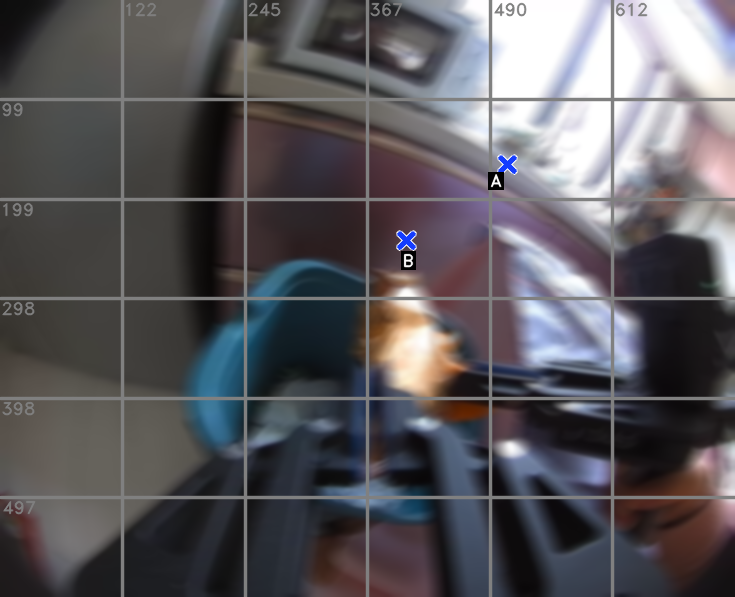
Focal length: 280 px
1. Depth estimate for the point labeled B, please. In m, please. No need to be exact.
0.54 metres
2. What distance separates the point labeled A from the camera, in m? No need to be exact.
0.44 metres
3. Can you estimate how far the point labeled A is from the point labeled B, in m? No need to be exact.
0.25 metres
